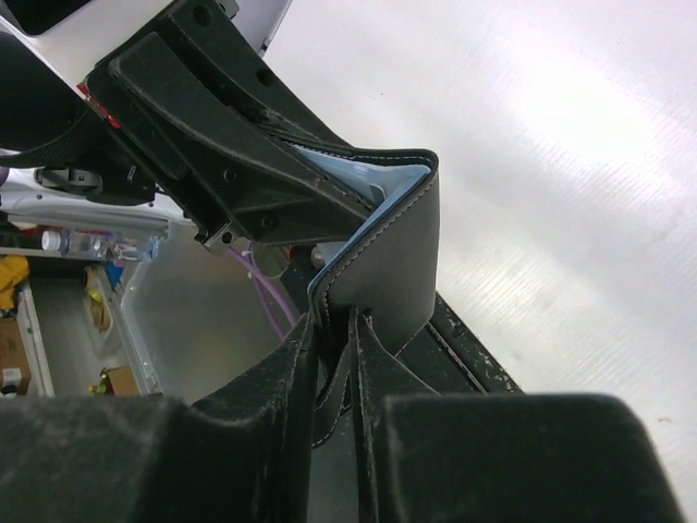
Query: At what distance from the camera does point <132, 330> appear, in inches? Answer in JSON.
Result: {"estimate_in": 35.0}
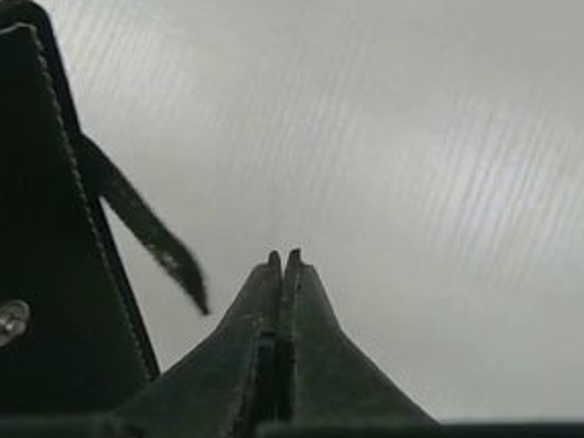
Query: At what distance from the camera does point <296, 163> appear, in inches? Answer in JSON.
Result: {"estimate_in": 14.3}
